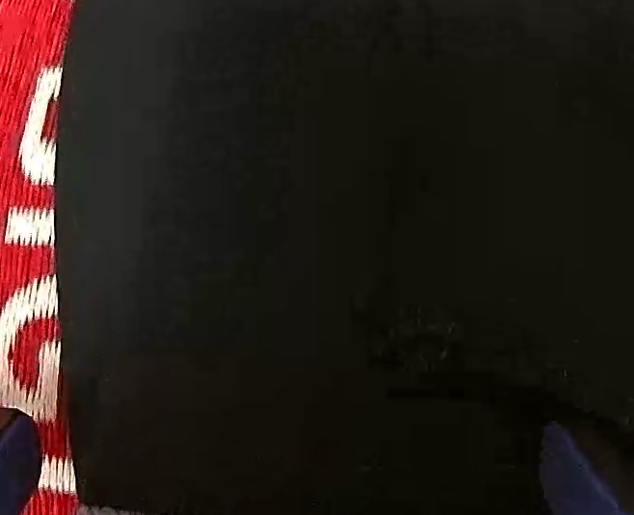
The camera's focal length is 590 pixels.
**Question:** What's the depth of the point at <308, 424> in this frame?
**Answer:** 10.5 centimetres

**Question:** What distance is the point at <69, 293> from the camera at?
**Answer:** 11.2 centimetres

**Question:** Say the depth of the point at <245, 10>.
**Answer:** 12.2 centimetres

